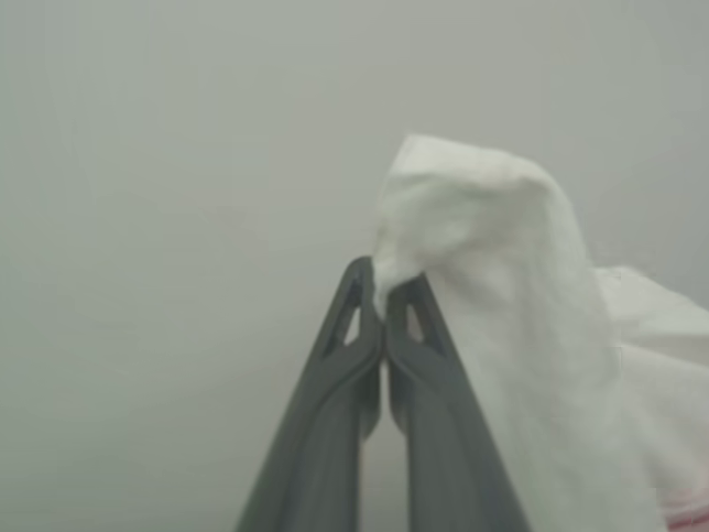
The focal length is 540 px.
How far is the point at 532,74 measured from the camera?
0.484 meters

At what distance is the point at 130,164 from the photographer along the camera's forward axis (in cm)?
45.9

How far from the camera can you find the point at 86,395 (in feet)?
1.729

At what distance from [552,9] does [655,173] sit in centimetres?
20.9

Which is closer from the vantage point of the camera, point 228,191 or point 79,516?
point 228,191

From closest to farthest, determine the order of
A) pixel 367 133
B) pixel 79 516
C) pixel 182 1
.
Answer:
pixel 182 1
pixel 367 133
pixel 79 516

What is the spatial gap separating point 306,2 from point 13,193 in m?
0.283

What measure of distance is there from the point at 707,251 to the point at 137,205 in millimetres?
601

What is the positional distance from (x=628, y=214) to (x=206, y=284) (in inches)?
17.05

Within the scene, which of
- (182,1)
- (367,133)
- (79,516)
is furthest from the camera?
(79,516)

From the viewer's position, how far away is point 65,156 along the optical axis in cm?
45.1

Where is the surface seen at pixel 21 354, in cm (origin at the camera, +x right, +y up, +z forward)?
(-29.2, -7.6, 50.5)

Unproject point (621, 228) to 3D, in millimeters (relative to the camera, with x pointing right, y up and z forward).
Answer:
(287, 41, 556)

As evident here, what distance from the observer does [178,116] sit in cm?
45.1

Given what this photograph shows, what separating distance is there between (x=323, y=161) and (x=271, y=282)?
0.122 m

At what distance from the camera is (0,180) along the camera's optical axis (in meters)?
0.451

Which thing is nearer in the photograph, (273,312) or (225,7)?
(225,7)

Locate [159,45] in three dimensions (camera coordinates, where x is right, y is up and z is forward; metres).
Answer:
(-0.154, 0.174, 0.430)

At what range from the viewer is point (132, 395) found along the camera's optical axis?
1.749 feet

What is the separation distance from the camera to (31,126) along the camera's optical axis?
43.9 cm

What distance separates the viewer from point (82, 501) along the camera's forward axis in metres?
0.565

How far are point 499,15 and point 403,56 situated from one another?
0.096m

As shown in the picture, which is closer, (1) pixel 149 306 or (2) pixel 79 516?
(1) pixel 149 306
